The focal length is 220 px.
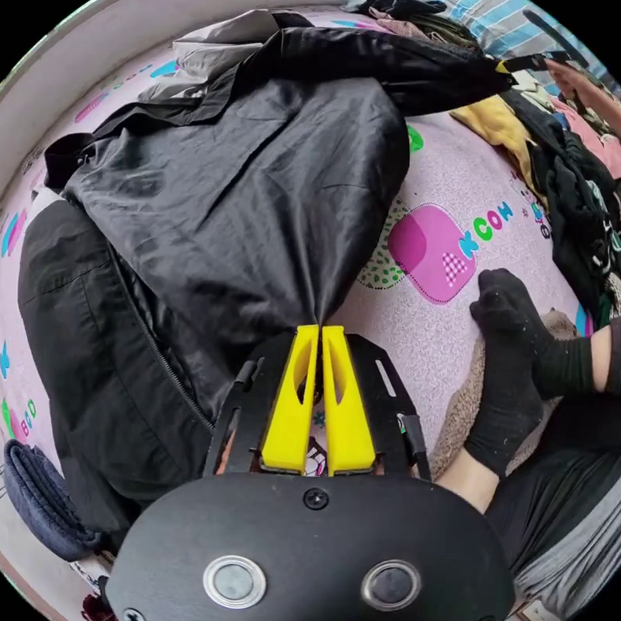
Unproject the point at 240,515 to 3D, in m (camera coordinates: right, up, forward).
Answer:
(-0.017, -0.049, 0.037)

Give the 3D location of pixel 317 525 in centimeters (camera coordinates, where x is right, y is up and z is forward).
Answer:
(0.2, -4.9, 3.6)

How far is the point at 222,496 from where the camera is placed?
0.133ft

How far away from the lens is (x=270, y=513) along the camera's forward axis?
0.038 meters

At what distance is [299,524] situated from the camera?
36 millimetres

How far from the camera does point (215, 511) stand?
37mm

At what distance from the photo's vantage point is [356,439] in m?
0.064

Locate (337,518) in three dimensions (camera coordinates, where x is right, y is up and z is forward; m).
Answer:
(0.007, -0.049, 0.037)

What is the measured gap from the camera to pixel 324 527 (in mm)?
35

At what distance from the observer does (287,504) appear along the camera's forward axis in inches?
1.59

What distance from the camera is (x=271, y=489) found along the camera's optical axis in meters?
0.044

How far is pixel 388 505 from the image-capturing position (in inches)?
1.55
